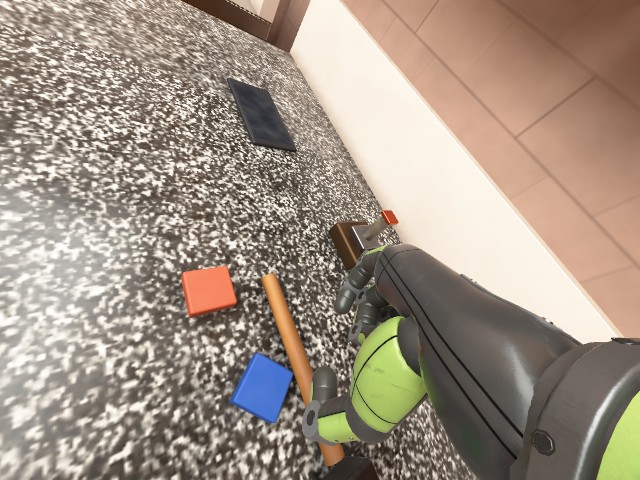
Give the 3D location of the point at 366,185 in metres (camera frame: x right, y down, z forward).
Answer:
(0.128, -0.150, 0.661)

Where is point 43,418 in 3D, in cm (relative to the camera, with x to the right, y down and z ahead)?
(-21.5, 13.9, 18.7)

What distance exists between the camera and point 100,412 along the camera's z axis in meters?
0.20

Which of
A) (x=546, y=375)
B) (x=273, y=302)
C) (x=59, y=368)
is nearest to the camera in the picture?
(x=546, y=375)

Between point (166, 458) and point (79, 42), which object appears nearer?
point (166, 458)

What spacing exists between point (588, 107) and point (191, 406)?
41.70 inches

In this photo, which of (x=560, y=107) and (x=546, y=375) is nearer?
(x=546, y=375)

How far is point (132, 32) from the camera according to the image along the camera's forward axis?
0.49 meters

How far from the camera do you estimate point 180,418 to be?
227 millimetres

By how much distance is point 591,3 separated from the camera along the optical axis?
61.9 cm

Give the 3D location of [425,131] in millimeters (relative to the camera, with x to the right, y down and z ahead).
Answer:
(234, -240, 533)

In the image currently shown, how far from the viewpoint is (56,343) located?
0.21m

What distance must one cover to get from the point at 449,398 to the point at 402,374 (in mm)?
21

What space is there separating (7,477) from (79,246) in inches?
7.29

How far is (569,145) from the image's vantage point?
0.67m

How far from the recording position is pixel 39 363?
200 millimetres

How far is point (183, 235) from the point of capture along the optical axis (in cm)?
32.1

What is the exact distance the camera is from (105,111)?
1.175 feet

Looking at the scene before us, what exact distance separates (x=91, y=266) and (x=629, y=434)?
1.181 ft

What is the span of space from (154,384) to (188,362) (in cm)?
3.2

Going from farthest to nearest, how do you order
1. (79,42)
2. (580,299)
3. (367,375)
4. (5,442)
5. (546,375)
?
(79,42) > (580,299) > (5,442) > (367,375) > (546,375)

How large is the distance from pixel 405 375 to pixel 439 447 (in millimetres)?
398

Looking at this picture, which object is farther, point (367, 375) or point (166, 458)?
point (166, 458)
